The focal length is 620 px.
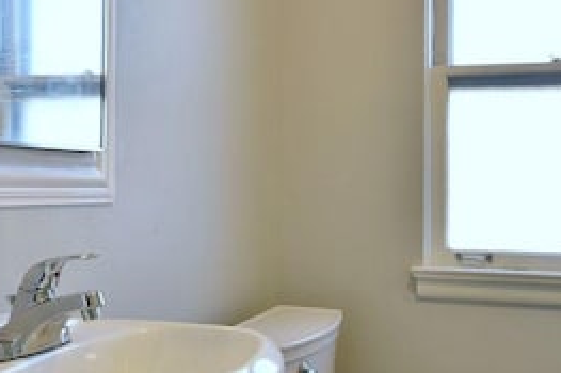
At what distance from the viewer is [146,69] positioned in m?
1.31

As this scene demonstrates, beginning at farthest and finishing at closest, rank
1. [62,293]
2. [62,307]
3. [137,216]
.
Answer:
[137,216] > [62,293] > [62,307]

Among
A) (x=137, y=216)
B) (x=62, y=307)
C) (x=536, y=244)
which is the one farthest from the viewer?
(x=536, y=244)

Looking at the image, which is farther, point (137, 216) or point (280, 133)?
point (280, 133)

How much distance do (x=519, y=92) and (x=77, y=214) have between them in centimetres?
125

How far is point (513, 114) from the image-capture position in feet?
5.70

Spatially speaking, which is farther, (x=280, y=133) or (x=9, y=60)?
(x=280, y=133)

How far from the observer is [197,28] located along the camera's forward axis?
1.50 m

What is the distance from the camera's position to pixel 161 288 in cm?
135

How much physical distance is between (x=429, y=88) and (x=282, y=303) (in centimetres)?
79

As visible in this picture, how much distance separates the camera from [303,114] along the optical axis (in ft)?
6.23

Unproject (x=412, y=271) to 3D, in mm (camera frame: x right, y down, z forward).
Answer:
(385, 244, 1757)

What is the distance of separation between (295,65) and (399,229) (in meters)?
0.60

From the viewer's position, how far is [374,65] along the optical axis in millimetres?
1818

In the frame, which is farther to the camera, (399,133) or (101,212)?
(399,133)

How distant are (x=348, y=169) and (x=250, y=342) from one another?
98 centimetres

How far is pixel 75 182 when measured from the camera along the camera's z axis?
110 cm

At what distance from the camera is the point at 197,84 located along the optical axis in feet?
4.92

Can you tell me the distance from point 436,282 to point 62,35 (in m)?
1.17

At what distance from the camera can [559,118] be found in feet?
5.55

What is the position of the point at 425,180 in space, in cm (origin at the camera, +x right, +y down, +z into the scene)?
(42, -2, 176)

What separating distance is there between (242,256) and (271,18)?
0.73 metres

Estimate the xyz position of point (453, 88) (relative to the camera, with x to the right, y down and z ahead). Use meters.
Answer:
(0.51, -0.29, 1.78)
